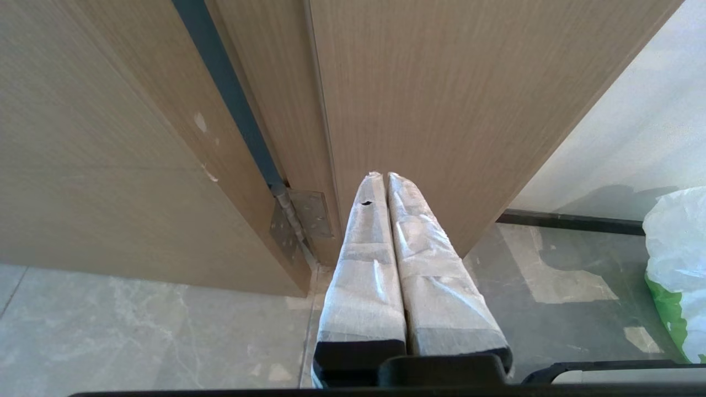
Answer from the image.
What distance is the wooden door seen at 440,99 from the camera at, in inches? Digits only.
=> 9.7
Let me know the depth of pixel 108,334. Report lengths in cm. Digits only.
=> 66.7
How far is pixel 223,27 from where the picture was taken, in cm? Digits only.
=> 23.1
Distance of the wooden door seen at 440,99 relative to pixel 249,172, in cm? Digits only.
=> 18.6
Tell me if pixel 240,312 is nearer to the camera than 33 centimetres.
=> No
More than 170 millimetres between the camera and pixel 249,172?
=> Yes
